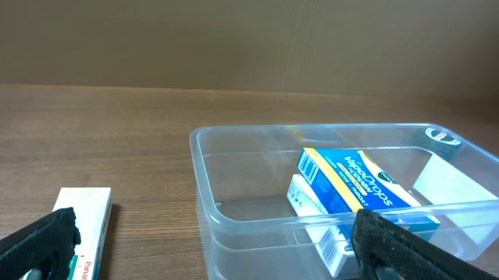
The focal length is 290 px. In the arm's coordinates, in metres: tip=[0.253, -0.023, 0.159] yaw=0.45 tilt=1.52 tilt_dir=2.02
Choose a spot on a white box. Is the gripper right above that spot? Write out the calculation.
White box: at (331, 249)
Spot straight below the gripper: below the image
Offset right in the image: about 0.104 m
Offset up in the image: about 0.085 m
Image right, in the arm's axes = (cos(yaw), sin(yaw)) = (cos(0.45), sin(0.45)) = (0.900, 0.435)
Image up, in the arm's axes = (-sin(yaw), cos(yaw)) = (-0.435, 0.900)
Move = offset right * image right + offset up * image up = 0.104 * (0.900, 0.435) + 0.085 * (-0.435, 0.900) = (0.057, 0.122) m
New position = tip + move = (0.253, -0.023) + (0.057, 0.122) = (0.310, 0.099) m
Length of the move = sqrt(0.057^2 + 0.122^2) = 0.135 m
Lined up (within 0.02 m)? 0.135 >= 0.02, so no
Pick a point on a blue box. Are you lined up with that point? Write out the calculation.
Blue box: at (357, 184)
Spot straight below the gripper: below the image
Offset right in the image: about 0.146 m
Offset up in the image: about 0.145 m
Image right, in the arm's axes = (cos(yaw), sin(yaw)) = (cos(0.45), sin(0.45)) = (0.900, 0.435)
Image up, in the arm's axes = (-sin(yaw), cos(yaw)) = (-0.435, 0.900)
Move = offset right * image right + offset up * image up = 0.146 * (0.900, 0.435) + 0.145 * (-0.435, 0.900) = (0.068, 0.194) m
New position = tip + move = (0.253, -0.023) + (0.068, 0.194) = (0.321, 0.171) m
Length of the move = sqrt(0.068^2 + 0.194^2) = 0.206 m
Lined up (within 0.02 m)? 0.206 >= 0.02, so no
